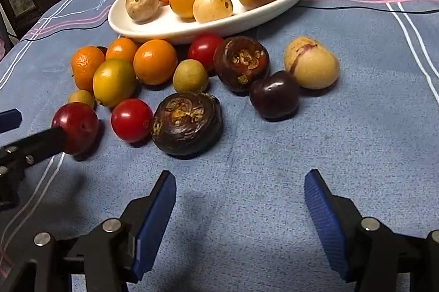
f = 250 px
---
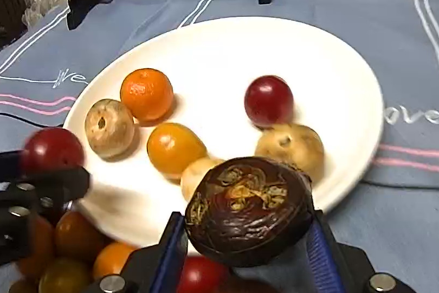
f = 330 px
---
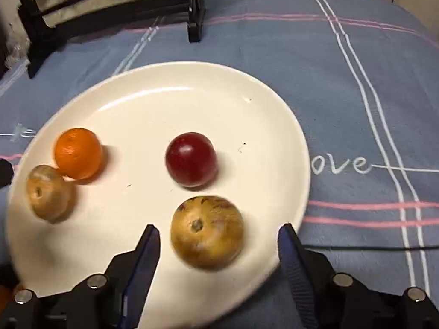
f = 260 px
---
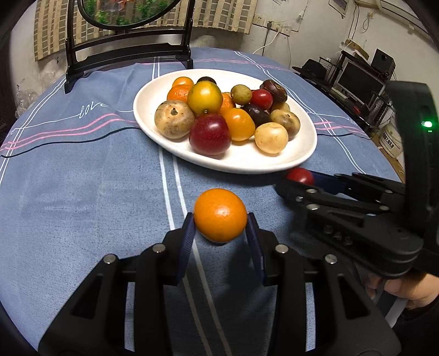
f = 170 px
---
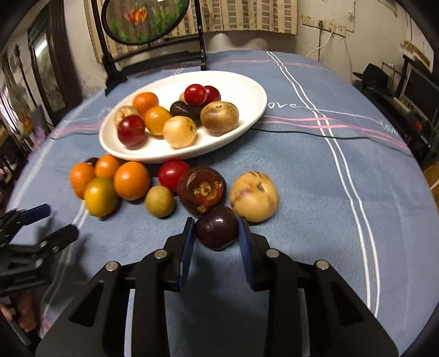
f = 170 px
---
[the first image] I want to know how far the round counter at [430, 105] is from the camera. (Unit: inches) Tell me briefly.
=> Somewhere near 5.6 inches.
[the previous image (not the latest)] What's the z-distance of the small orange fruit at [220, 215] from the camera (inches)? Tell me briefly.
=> Somewhere near 4.0 inches.
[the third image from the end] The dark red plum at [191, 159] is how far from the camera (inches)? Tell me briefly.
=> Looks like 6.9 inches.
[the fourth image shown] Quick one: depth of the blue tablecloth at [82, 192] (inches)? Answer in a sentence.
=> It's about 4.8 inches away.
